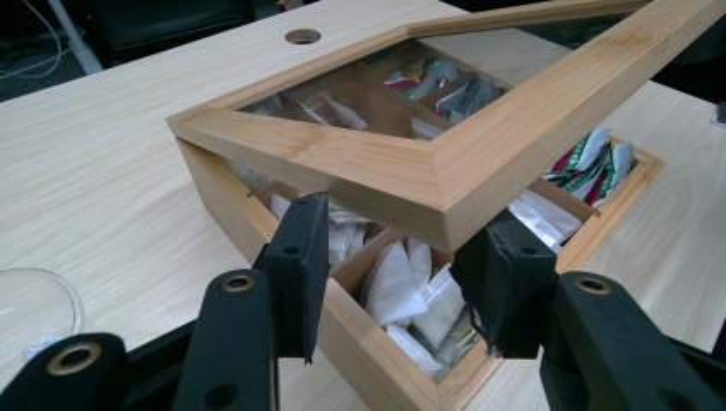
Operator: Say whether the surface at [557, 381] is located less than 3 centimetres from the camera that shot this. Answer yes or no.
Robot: No
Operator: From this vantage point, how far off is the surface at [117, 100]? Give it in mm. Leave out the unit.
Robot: 400
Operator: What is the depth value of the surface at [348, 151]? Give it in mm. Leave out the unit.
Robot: 100
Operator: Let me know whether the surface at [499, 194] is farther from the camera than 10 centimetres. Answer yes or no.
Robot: No
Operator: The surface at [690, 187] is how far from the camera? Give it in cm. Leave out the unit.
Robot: 33.1
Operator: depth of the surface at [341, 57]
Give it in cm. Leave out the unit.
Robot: 30.7
